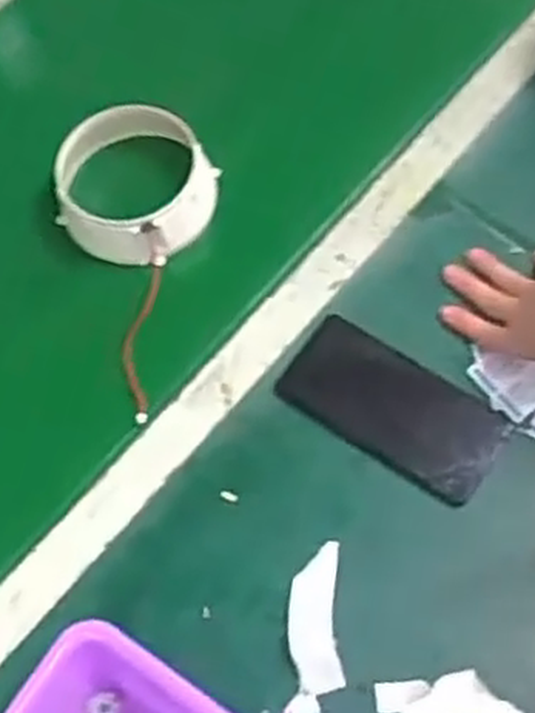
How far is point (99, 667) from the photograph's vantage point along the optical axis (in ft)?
2.01

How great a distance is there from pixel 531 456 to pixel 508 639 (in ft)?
0.41

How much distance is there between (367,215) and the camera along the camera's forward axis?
785 mm

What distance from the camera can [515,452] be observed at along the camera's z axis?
70.0 cm

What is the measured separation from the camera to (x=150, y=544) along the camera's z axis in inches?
27.20

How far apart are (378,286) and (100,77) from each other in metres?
0.41

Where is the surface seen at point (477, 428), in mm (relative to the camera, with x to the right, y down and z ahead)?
(150, 51, 709)

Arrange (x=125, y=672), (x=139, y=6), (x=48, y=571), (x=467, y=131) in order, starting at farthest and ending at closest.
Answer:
(x=139, y=6) > (x=467, y=131) > (x=48, y=571) > (x=125, y=672)

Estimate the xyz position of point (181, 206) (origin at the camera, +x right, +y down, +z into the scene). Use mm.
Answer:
(-65, -114, 751)

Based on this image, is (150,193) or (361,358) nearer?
(361,358)

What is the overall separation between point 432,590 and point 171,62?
591mm

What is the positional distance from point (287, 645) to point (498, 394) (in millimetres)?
230

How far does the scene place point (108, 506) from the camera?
712 millimetres

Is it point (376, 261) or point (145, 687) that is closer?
point (145, 687)

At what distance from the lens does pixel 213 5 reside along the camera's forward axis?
0.96 m

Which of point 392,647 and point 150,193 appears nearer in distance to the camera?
point 392,647

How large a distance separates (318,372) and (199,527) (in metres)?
0.14

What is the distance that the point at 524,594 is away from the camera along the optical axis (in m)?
0.66

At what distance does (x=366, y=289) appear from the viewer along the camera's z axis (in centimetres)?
74.5

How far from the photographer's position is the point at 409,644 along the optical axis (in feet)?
2.15

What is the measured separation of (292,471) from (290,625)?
103 mm

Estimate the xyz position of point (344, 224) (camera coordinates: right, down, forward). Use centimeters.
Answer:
(6.1, -10.5, 78.4)

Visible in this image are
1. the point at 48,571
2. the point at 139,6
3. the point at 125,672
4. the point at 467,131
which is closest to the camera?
the point at 125,672
